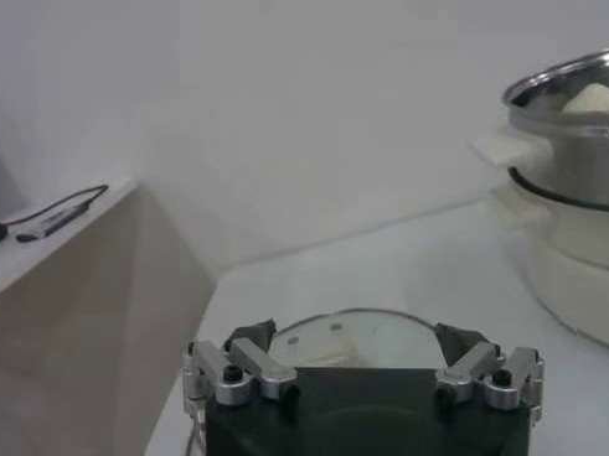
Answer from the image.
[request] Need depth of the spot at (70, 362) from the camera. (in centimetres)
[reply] 88
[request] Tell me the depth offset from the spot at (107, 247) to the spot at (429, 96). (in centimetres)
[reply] -15
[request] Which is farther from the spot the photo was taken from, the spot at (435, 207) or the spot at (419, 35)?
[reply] spot at (435, 207)
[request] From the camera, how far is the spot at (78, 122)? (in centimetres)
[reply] 68
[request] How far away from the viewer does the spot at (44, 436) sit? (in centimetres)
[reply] 97
